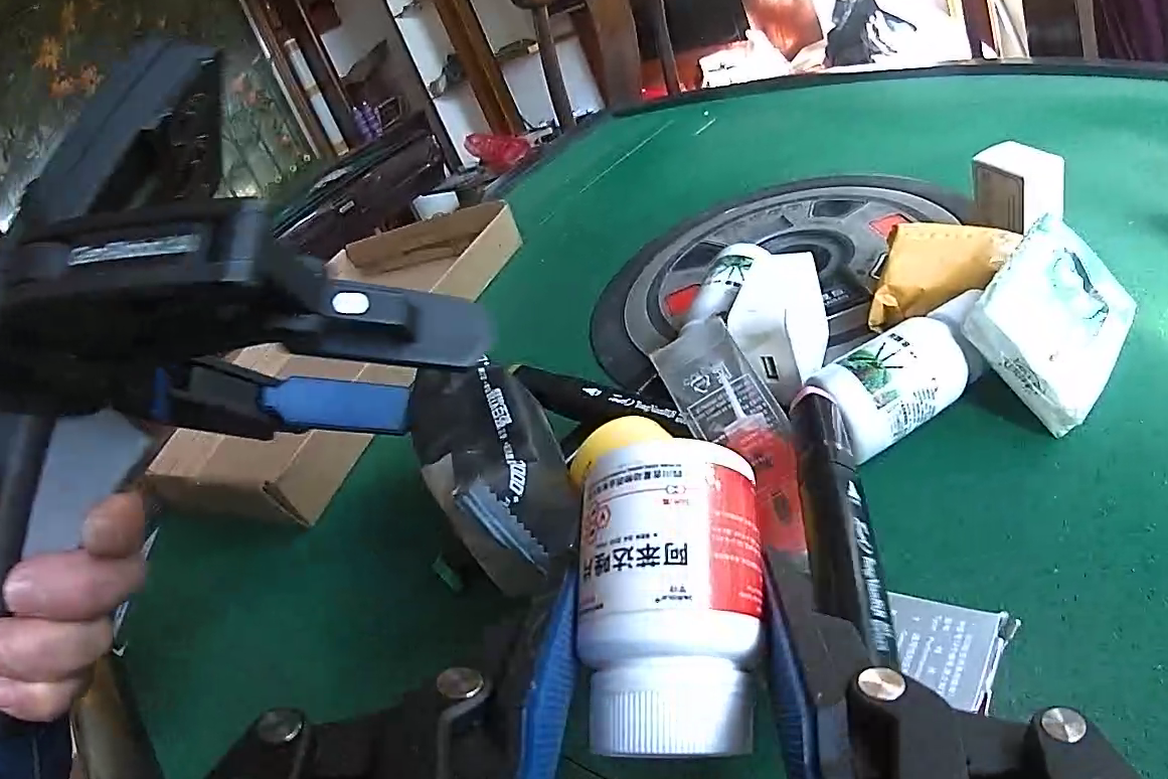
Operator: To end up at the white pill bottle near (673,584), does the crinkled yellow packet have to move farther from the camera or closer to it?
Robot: Closer.
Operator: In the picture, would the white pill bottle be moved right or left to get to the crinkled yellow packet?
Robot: Right.
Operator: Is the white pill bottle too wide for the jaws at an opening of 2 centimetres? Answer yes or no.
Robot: Yes.
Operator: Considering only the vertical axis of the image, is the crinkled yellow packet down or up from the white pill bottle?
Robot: Up.
